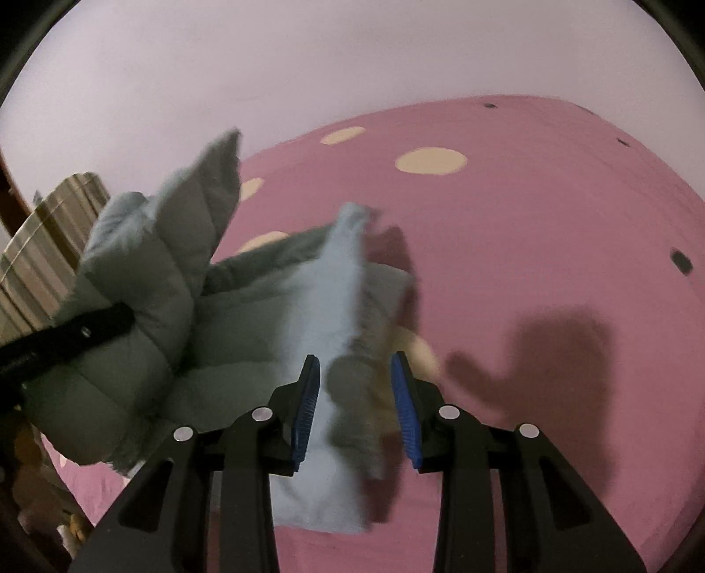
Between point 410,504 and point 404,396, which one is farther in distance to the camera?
point 410,504

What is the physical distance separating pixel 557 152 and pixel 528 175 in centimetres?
13.8

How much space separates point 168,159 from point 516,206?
1084mm

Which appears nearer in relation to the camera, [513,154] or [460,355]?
[460,355]

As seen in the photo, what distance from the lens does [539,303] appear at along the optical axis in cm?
17.4

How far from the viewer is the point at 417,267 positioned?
243mm

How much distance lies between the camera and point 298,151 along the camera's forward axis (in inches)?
23.92

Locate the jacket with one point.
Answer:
(326, 300)

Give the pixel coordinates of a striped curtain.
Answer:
(44, 246)

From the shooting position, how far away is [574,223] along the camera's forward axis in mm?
209

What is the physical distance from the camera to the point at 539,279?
0.611 ft

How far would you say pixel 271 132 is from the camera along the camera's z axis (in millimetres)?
711

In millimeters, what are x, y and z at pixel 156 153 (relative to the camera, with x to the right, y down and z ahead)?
(-735, -549, 720)

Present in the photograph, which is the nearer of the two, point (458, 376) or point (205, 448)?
point (205, 448)

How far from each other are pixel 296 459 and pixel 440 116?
2.253ft

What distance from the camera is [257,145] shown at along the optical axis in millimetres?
744

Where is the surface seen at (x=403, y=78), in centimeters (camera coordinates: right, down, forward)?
(14.8, -62.4, 57.3)

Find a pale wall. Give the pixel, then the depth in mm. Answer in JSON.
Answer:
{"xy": [308, 66], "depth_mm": 556}

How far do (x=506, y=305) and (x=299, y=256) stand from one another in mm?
199

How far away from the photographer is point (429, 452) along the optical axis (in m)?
0.06
